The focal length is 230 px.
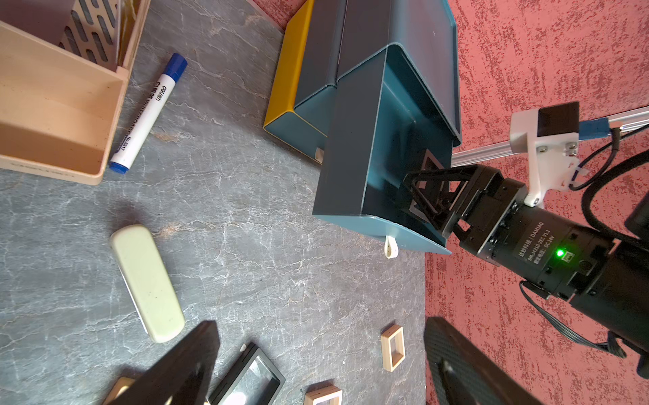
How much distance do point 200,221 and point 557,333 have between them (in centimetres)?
81.4

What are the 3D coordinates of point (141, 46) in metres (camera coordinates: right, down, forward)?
(-0.201, -0.161, 0.254)

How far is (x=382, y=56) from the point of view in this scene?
0.204 metres

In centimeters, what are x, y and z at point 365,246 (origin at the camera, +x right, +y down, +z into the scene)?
(9.8, 9.7, 51.6)

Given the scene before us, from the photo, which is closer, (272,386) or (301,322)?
(272,386)

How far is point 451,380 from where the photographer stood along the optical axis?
0.266 feet

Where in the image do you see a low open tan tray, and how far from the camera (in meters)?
[52,105], 0.196 meters

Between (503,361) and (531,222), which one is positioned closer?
(531,222)

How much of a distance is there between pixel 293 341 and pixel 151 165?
30.0cm

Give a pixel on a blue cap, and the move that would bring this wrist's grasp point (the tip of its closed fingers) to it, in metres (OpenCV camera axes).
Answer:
[176,67], offset (-0.168, -0.195, 0.168)

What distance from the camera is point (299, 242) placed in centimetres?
38.3

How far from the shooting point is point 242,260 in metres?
0.310

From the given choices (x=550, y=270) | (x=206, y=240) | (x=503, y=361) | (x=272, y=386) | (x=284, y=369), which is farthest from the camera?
(x=503, y=361)

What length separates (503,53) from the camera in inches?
16.93

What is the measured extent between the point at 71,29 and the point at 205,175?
16.6 centimetres

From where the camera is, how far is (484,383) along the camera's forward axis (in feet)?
0.204

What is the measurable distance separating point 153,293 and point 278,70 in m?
0.329

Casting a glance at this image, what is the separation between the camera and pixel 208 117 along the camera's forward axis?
29.8 cm

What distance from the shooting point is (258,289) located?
0.322 m

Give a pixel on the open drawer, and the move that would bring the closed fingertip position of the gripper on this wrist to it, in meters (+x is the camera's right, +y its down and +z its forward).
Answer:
(347, 169), offset (0.022, -0.076, 0.101)
